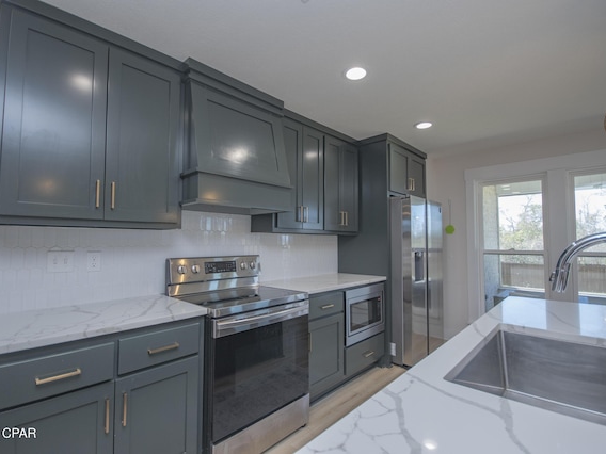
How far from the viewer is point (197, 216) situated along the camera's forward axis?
244 cm

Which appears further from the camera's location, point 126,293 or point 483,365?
point 126,293

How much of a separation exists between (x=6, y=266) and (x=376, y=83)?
2.45 m

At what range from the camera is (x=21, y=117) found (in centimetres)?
145

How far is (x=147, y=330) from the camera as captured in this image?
1.54 meters

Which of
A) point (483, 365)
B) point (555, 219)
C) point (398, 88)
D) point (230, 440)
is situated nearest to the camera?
point (483, 365)

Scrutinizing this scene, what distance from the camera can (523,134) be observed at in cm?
338

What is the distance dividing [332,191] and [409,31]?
1.64m

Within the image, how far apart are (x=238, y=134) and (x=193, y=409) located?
169 centimetres

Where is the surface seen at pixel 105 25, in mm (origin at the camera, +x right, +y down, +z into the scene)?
(-1034, -1056, 1676)

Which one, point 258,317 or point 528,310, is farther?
point 258,317

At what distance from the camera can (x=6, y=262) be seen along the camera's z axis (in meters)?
1.63

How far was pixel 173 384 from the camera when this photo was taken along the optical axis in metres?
1.61

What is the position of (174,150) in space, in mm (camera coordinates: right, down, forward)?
(-790, -469, 1974)

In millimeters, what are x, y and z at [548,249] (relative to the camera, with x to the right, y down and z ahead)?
(2631, 245, 3469)

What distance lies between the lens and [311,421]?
2309 mm

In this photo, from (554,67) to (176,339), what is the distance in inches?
110

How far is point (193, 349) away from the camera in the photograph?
5.57ft

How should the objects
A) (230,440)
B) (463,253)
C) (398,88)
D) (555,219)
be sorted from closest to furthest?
(230,440)
(398,88)
(555,219)
(463,253)

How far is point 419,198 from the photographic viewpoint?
340cm

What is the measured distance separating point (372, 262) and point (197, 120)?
2197 mm

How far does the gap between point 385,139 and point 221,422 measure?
9.27 ft

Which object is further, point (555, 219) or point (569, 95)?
point (555, 219)
